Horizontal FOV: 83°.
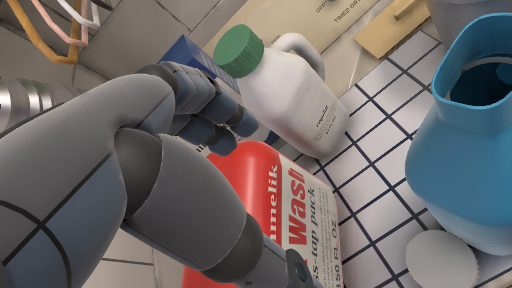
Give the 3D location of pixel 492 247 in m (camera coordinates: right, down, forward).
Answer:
(0.240, 0.105, 0.297)

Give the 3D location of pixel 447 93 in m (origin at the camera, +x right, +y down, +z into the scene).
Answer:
(0.132, -0.035, 0.202)

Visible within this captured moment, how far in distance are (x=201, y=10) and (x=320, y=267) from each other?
0.83 metres

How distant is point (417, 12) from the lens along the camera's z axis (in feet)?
1.76

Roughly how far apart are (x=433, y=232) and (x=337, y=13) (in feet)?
1.53

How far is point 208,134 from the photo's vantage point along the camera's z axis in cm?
16.8

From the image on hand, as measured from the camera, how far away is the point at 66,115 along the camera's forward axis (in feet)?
0.21

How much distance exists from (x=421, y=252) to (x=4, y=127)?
25.38 inches

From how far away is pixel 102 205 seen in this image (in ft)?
0.18

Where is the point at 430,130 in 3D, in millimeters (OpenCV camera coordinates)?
(129, -10, 216)

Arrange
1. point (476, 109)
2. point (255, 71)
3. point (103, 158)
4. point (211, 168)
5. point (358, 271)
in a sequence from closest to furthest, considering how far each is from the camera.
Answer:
point (103, 158)
point (211, 168)
point (476, 109)
point (255, 71)
point (358, 271)

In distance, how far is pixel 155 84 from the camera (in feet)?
0.32

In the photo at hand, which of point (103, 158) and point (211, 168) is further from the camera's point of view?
point (211, 168)

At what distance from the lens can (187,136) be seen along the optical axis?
0.537 feet

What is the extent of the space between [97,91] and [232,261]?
0.06 meters

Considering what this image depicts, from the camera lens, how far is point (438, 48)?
488 millimetres

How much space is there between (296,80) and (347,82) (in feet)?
0.70

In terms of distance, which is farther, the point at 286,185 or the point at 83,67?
the point at 83,67

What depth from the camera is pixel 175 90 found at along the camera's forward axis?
11.4 centimetres

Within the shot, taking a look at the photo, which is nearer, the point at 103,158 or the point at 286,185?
the point at 103,158

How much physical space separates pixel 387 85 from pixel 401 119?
7.5 centimetres

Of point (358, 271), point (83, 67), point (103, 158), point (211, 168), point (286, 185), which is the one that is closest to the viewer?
point (103, 158)

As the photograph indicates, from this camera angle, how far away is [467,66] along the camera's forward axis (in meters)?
0.20
